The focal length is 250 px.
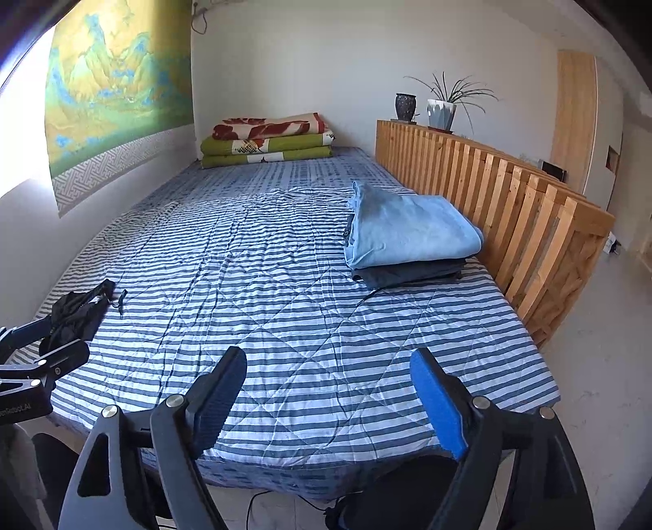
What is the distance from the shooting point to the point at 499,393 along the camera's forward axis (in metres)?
0.290

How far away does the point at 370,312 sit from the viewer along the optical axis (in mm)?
440

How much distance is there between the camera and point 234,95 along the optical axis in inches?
56.97

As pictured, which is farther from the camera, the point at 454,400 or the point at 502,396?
the point at 502,396

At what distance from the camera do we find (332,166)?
131.2 centimetres

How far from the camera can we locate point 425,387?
0.327ft

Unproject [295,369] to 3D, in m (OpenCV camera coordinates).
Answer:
(-0.046, 0.128, 0.353)

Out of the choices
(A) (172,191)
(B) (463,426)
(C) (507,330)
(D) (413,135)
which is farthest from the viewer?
(A) (172,191)

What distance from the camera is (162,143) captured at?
119.2 cm

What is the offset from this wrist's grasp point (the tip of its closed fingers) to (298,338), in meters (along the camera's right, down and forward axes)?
(-0.047, 0.054, 0.270)

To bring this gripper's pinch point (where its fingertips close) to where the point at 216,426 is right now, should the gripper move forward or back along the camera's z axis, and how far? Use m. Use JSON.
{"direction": "back", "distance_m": 0.050}

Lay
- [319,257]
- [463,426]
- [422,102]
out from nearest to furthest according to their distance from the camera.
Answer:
[463,426], [319,257], [422,102]

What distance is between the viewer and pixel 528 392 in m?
0.280

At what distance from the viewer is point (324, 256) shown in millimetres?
577

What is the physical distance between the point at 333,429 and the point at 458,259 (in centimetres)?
38.1

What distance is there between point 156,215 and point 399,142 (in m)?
1.194

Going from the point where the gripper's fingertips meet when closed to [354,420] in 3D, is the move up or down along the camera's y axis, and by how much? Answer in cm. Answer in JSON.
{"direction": "down", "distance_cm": 14.1}

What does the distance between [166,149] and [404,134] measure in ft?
4.854

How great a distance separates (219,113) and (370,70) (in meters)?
1.226

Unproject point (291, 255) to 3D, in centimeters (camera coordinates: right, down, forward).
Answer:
(-8.1, -6.4, 58.3)

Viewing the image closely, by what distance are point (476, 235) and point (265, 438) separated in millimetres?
495

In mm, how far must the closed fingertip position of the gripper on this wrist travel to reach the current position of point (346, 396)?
223

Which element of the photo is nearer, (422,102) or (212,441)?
(212,441)

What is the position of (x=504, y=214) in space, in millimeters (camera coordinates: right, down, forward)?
(416, -159, 463)

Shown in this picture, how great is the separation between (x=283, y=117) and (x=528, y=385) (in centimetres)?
205.4

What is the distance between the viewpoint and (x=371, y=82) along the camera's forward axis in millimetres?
1453

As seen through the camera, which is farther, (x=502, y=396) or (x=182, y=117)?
(x=182, y=117)
